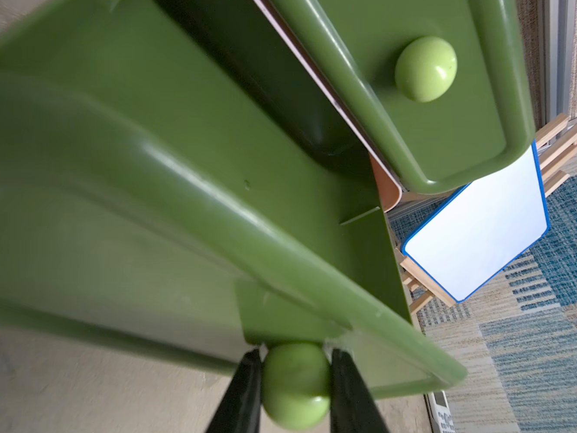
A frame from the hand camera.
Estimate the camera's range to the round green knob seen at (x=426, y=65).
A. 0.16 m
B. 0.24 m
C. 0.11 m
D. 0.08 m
C. 0.11 m
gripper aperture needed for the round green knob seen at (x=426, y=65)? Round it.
0.02 m.
